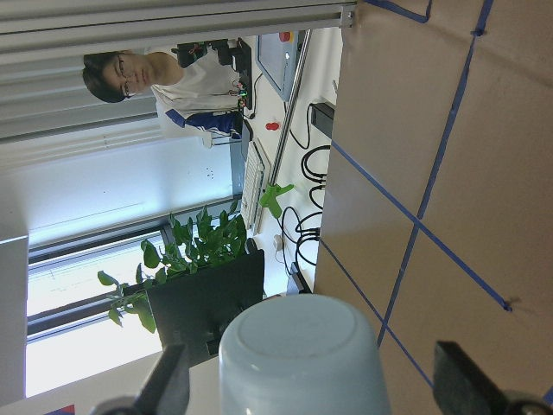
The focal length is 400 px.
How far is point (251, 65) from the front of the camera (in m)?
1.198

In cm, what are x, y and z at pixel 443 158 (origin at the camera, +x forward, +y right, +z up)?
(48.8, 20.1, 5.9)

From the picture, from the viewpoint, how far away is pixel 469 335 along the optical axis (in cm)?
52.3

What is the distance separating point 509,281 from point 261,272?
76.1cm

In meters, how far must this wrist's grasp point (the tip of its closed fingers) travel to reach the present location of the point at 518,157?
0.343

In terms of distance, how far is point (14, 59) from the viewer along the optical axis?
16.69 inches

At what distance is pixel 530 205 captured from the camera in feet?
1.299

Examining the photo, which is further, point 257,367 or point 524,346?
point 524,346

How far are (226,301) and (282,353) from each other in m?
1.033

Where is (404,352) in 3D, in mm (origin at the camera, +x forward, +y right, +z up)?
(681, 214, -245)

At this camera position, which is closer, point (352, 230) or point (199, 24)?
point (199, 24)

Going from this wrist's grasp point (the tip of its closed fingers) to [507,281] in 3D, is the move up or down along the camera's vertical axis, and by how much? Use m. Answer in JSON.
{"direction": "down", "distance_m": 0.025}

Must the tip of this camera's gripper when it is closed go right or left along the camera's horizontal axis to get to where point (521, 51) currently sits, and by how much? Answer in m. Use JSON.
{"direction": "right", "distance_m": 0.211}

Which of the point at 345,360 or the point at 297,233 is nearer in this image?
the point at 345,360

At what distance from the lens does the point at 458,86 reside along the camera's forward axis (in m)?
0.441

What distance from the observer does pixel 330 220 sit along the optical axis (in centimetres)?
80.9

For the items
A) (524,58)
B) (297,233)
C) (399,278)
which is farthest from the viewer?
(297,233)

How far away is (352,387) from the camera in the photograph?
0.133 meters

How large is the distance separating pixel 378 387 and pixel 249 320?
0.172ft

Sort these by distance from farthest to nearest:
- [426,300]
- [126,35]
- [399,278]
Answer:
[399,278]
[426,300]
[126,35]

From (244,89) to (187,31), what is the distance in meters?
0.803

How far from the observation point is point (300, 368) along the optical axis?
0.131 metres

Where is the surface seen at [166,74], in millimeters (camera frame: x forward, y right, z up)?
(1483, -413, 490)

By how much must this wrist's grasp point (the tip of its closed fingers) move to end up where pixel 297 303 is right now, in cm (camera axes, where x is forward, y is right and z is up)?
(0.1, -0.4, 1.9)

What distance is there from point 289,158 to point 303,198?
0.119 metres

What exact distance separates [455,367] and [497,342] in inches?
16.88

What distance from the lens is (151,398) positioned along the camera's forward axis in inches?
4.37
